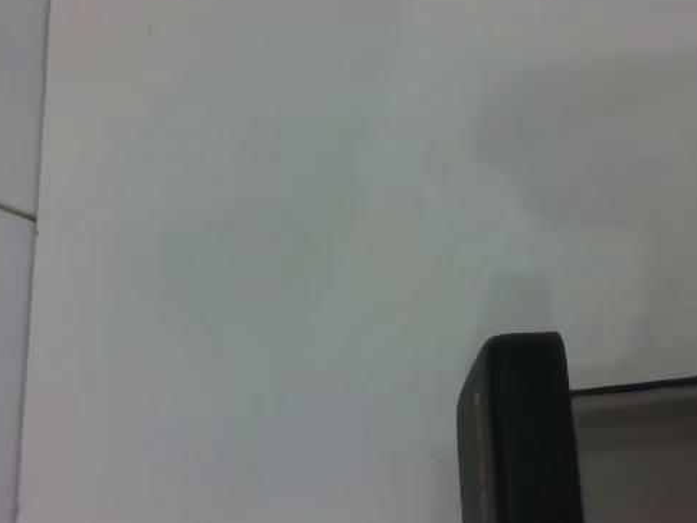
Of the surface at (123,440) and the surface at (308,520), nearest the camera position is the surface at (308,520).
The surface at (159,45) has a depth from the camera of 420 millimetres.
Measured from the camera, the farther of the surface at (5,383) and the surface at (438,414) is the surface at (5,383).
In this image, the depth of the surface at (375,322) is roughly 308 millimetres.
